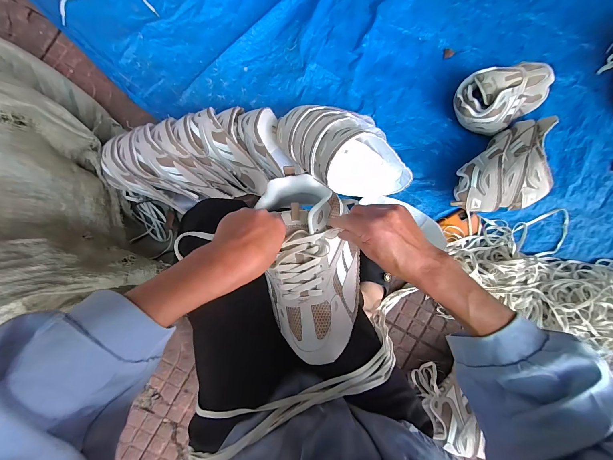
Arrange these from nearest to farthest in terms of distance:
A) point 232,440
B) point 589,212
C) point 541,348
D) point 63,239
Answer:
point 541,348 → point 232,440 → point 63,239 → point 589,212

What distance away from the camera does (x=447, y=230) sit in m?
0.73

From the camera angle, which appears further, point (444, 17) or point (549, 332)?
point (444, 17)

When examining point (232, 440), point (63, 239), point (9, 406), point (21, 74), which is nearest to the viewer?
point (9, 406)

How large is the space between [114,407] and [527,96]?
3.322 ft

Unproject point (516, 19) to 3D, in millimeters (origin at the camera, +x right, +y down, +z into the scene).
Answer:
(597, -599, 776)

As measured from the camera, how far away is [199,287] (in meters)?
0.22

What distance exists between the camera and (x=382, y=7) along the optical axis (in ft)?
2.52

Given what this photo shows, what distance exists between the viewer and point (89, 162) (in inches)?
24.01

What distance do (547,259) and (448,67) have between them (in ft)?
1.96

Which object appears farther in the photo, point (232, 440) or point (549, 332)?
point (232, 440)

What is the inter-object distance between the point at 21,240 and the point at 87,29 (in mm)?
618

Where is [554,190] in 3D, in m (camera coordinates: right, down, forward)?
(0.685, -0.108, 0.754)

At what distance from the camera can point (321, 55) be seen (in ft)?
2.53

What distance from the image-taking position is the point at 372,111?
2.517 ft

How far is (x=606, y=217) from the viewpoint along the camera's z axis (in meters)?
0.75

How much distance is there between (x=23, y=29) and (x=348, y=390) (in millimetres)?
1184

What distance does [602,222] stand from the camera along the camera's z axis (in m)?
0.75

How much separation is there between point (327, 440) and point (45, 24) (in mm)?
1161

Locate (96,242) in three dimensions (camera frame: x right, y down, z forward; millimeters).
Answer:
(-436, 26, 565)

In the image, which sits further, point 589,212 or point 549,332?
point 589,212

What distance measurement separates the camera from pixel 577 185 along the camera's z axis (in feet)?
2.46

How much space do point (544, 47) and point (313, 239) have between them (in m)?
0.94
